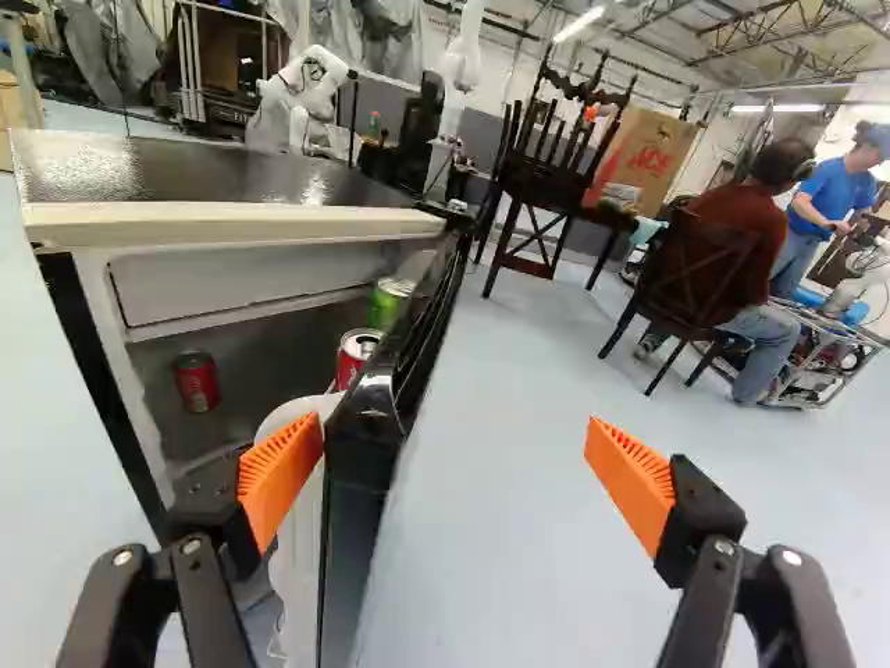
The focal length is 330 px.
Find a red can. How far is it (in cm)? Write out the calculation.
Location: (192, 368)
Opposite edges: (192, 352), (200, 412)
Size in pixels = √((200 - 192)² + (412 - 352)²) = 61 px
Real size ≈ 10.8 cm
Depth = focal length × real size / size in pixels = 330 × 10.8 / 61 = 58.4 cm
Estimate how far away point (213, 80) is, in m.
4.033
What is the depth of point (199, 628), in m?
0.080
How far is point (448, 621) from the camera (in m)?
0.743
